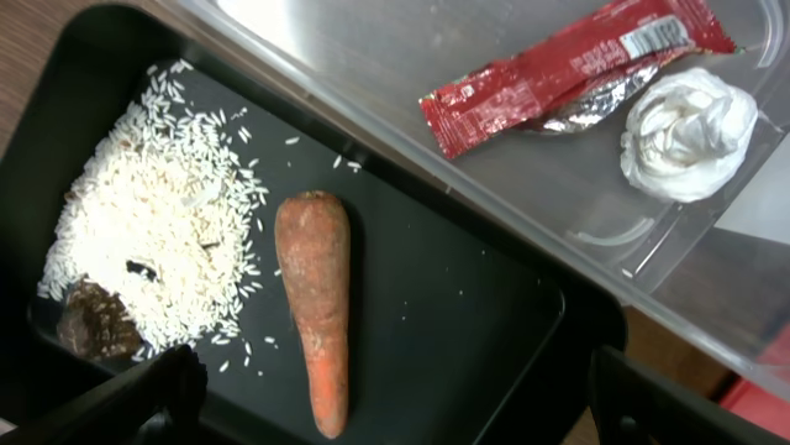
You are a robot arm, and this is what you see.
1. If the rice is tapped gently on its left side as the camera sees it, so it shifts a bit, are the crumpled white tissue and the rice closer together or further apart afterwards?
closer together
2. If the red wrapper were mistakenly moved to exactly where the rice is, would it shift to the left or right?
left
